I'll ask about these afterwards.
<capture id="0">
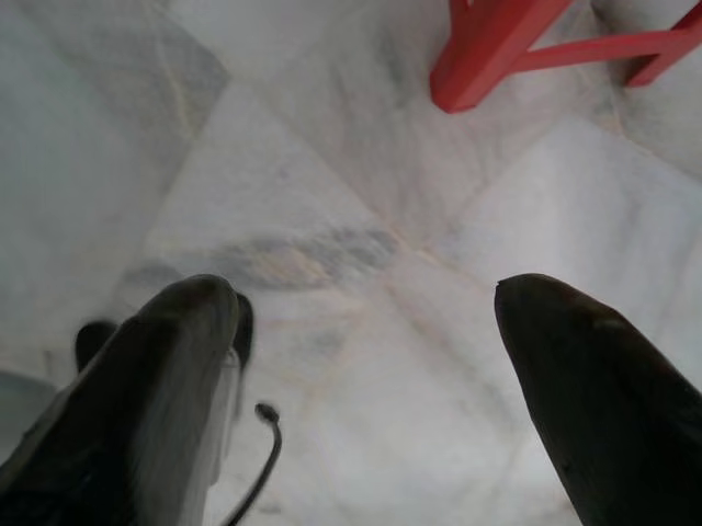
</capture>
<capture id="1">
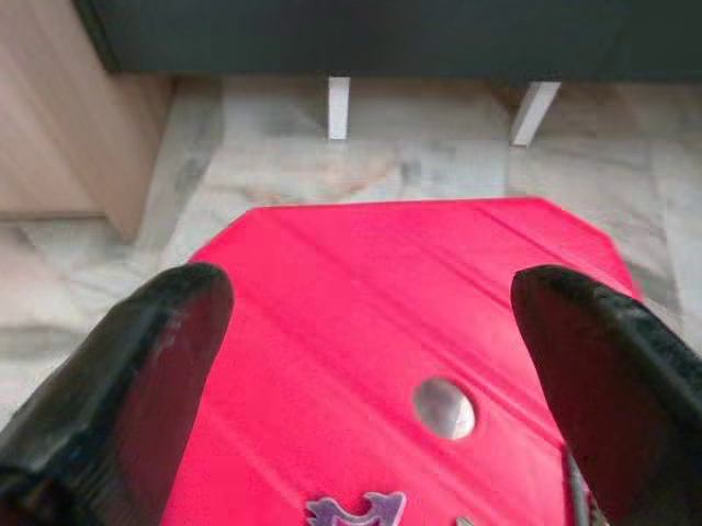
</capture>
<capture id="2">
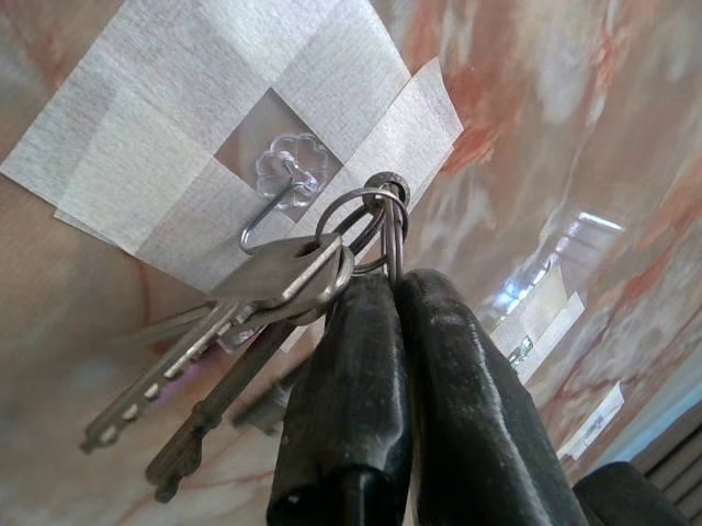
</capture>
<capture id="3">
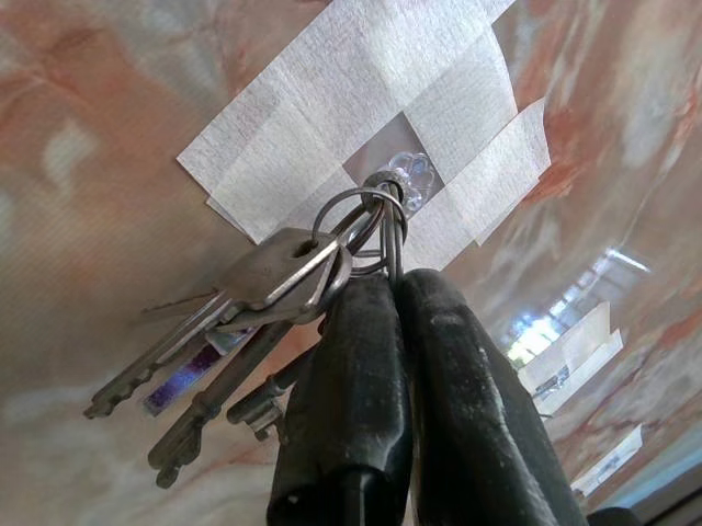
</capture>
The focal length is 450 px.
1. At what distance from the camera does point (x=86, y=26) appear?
0.085 metres.
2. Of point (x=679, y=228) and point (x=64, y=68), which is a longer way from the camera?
Point (x=679, y=228).
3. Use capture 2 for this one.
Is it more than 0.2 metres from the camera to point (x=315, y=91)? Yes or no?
No.
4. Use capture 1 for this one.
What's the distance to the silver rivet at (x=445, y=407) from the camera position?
0.213 metres.
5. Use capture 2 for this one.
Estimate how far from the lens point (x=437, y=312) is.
0.076 metres.
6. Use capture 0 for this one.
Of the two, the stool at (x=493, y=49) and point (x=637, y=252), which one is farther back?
Point (x=637, y=252).
